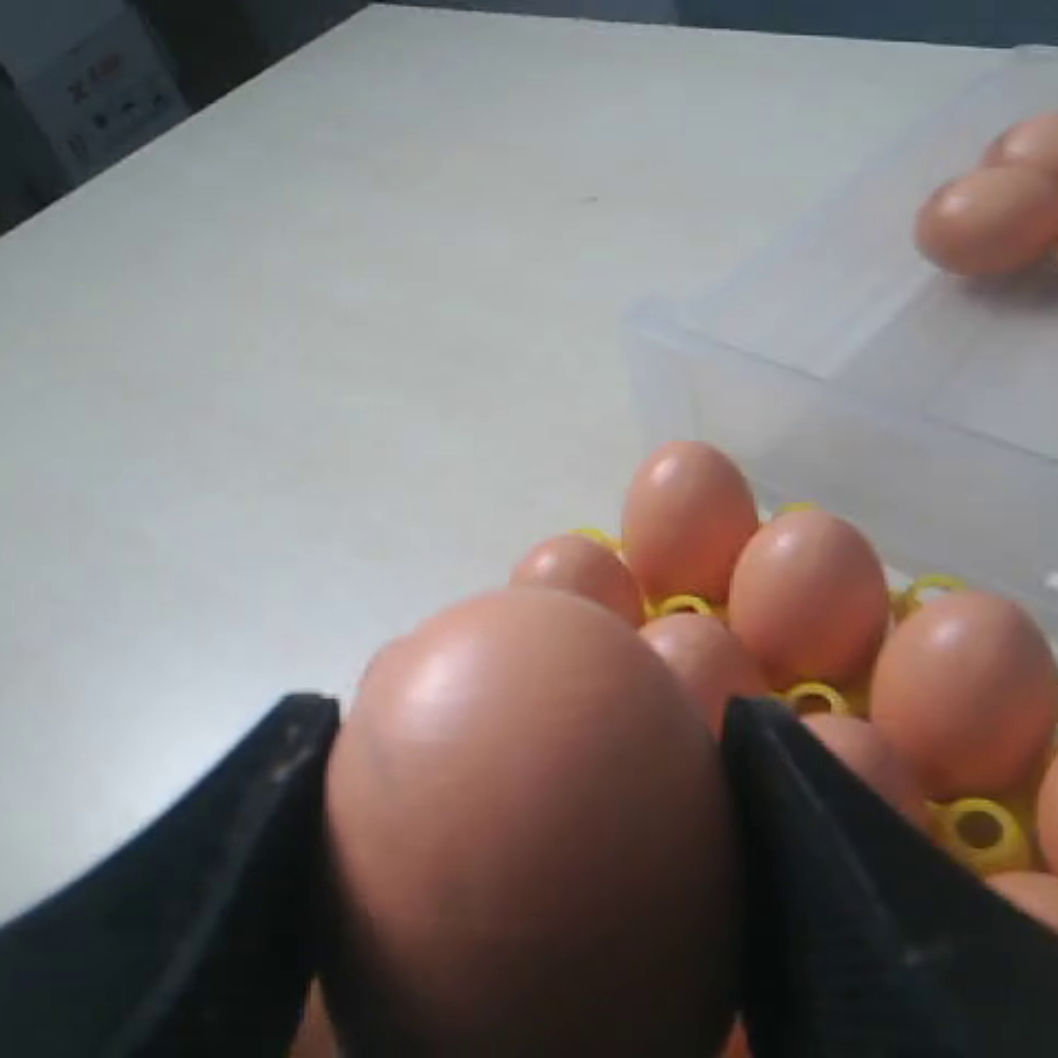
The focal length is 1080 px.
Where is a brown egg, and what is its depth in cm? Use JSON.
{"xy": [536, 893], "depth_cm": 8.8}
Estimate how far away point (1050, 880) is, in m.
0.211
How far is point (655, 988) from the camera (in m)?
0.090
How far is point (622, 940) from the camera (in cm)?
8.9
